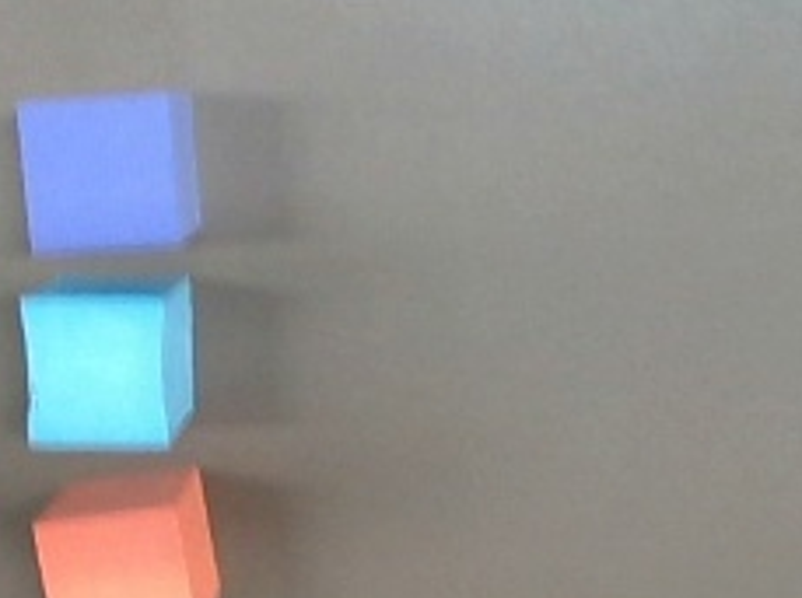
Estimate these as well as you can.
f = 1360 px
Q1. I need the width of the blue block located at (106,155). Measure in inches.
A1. 2.7 inches.

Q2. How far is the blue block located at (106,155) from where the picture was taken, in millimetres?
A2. 523 millimetres.

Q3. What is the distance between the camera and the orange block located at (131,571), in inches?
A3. 22.3 inches.

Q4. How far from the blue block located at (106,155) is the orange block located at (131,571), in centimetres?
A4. 17.4 centimetres.

